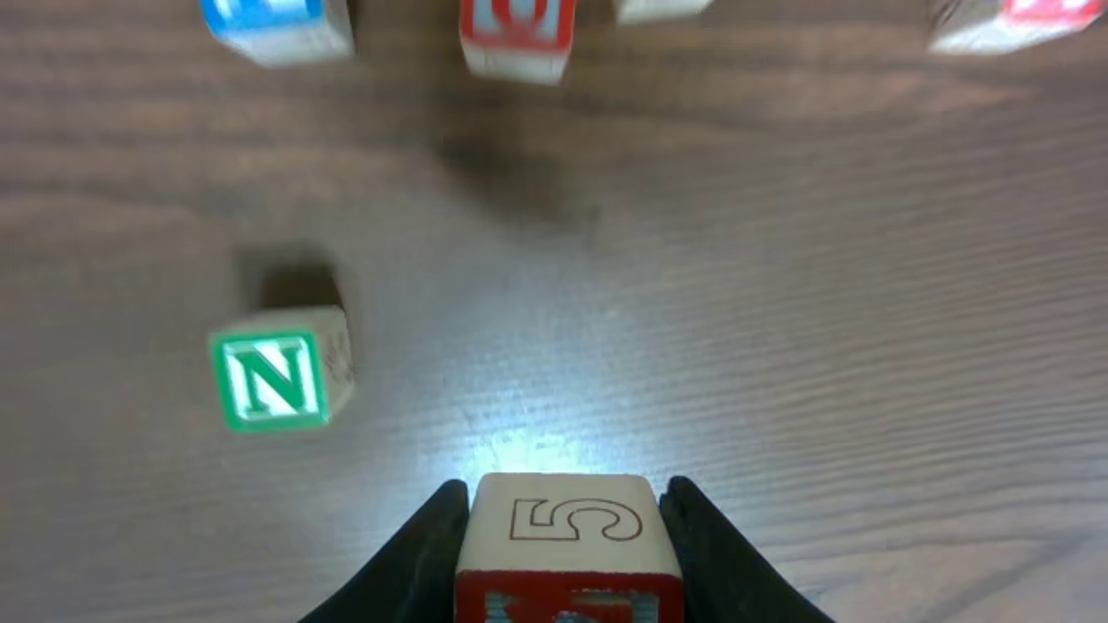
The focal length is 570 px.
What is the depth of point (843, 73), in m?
0.189
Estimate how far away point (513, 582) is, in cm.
7.7
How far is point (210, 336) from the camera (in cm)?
18.7
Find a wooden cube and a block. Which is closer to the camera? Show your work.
Wooden cube: at (516, 32), depth ~ 15.0 cm
Block: at (566, 559), depth ~ 7.9 cm
Depths: 7.9 < 15.0
Closer: block
